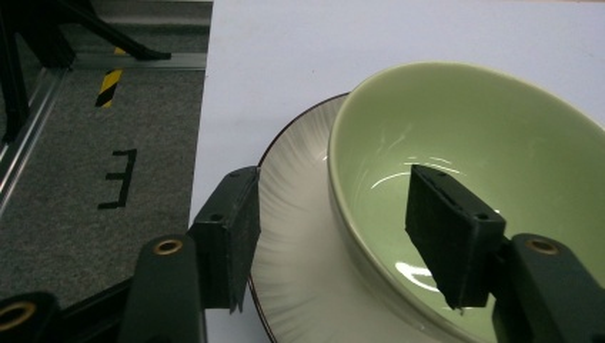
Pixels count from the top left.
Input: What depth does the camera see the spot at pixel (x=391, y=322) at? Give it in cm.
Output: 13.9 centimeters.
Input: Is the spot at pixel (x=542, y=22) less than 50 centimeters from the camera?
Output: Yes.
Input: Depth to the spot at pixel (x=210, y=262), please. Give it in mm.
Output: 70 millimeters.
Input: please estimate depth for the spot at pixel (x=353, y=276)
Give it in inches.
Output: 5.9 inches.
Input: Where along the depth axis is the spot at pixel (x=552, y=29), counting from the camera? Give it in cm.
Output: 30.8 centimeters.
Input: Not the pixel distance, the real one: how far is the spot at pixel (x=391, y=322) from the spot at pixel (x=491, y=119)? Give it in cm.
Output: 10.8 centimeters.
